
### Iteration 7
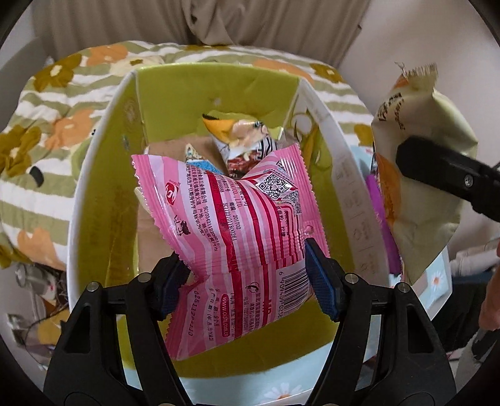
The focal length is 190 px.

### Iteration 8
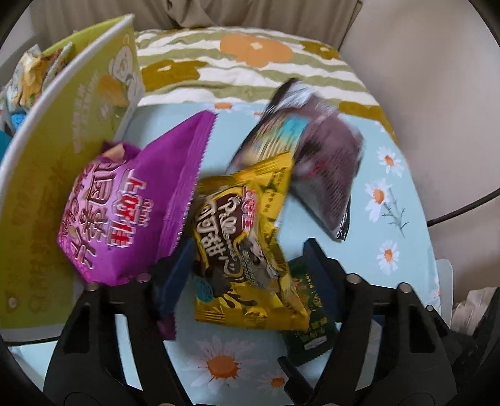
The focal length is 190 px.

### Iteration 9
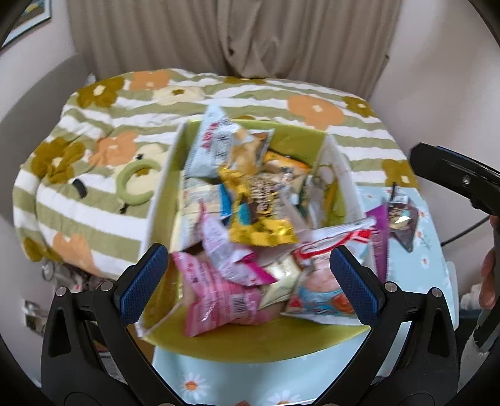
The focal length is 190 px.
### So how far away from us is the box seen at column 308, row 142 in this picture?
About 32.4cm

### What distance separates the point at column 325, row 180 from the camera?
About 32.0cm

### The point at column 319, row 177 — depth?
About 33.9cm

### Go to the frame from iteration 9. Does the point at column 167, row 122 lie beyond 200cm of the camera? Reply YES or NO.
NO

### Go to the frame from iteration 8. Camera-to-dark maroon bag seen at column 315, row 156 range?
About 12.7cm

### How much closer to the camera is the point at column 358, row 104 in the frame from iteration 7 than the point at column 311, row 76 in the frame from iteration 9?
33.9cm

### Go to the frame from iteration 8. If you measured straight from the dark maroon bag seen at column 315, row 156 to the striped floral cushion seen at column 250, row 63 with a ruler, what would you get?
About 64.2cm

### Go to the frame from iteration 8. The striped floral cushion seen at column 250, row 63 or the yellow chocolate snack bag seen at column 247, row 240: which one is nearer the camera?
The yellow chocolate snack bag

